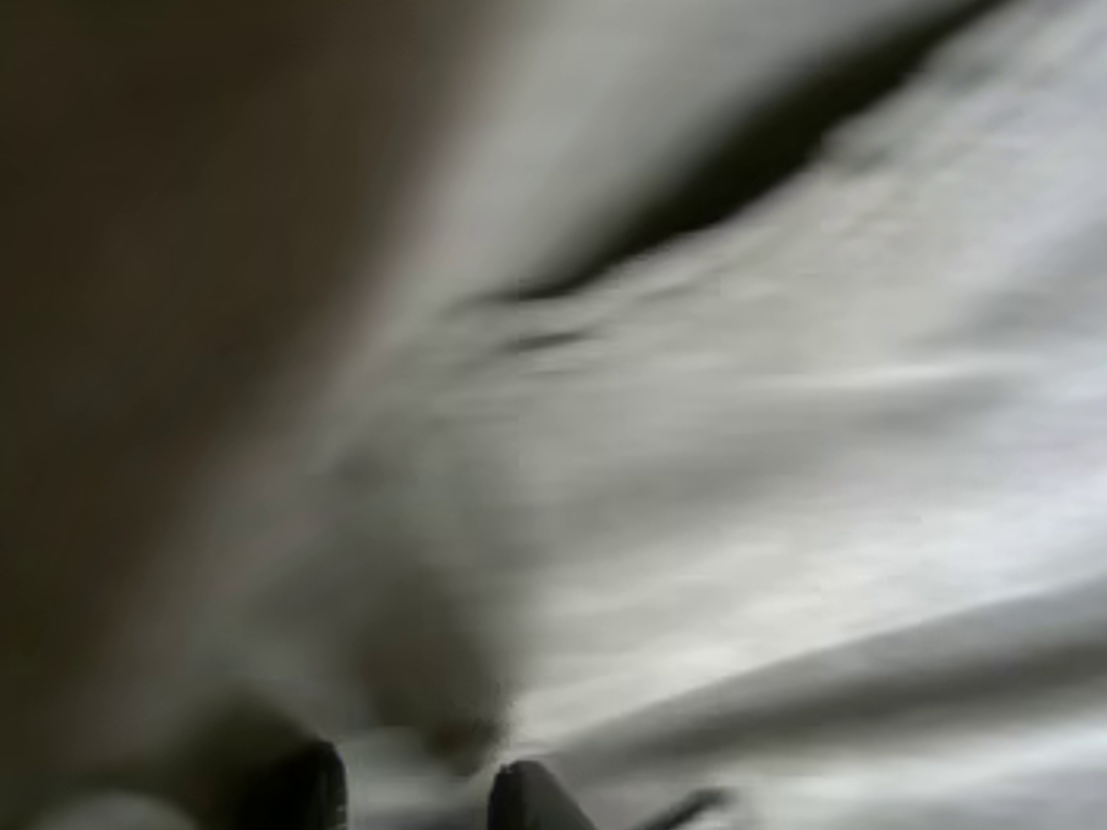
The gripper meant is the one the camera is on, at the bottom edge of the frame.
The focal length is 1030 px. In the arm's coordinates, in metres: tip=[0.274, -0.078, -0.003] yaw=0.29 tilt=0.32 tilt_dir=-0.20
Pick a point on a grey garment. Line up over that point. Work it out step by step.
Grey garment: at (954, 454)
Spot straight below the gripper: (390, 734)
Gap right in the image ≈ 0.061 m
Gap up in the image ≈ 0.022 m
Image right, in the arm's axes = (cos(yaw), sin(yaw)) = (cos(0.29), sin(0.29)) = (0.958, 0.286)
Image up, in the arm's axes = (-sin(yaw), cos(yaw)) = (-0.286, 0.958)
Move = gap right × image right + gap up × image up = 0.061 × (0.958, 0.286) + 0.022 × (-0.286, 0.958) = (0.052, 0.039) m
New position = tip + move = (0.274, -0.078) + (0.052, 0.039) = (0.326, -0.039) m
Length of the move = √(0.052² + 0.039²) = 0.065 m
Already lined up (within 0.02 m)? 0.065 ≥ 0.02, so no
